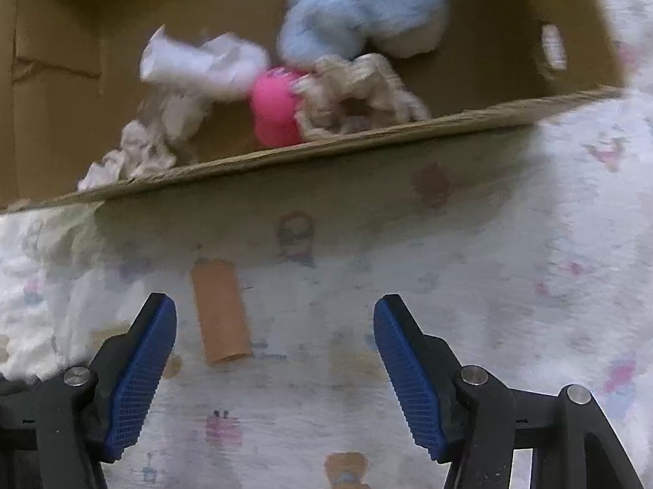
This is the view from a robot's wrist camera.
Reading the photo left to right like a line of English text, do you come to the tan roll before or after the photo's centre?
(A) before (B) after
A
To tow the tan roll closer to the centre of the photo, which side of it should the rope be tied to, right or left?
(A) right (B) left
A
